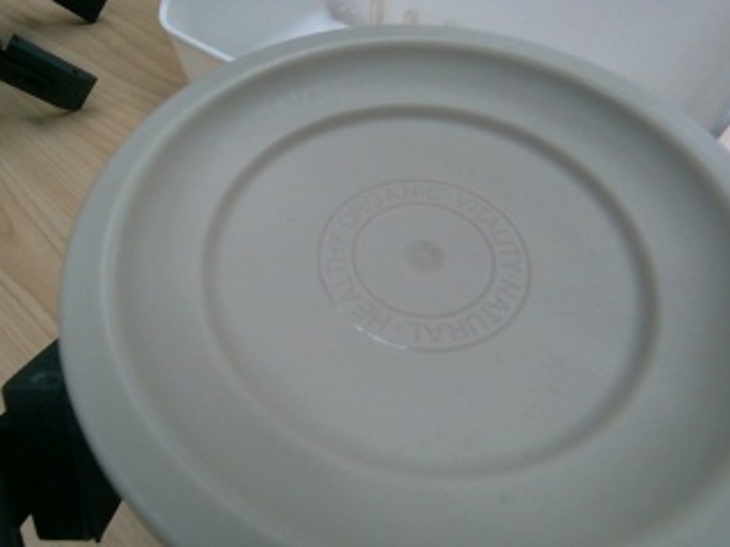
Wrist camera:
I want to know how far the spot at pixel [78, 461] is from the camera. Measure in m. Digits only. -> 0.06
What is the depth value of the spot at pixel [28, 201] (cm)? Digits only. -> 22
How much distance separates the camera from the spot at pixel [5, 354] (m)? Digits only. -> 0.18
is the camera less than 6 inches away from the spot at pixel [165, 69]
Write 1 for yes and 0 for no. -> 0
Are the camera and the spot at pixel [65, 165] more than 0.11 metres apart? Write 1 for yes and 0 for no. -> 1
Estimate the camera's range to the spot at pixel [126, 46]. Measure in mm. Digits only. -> 300
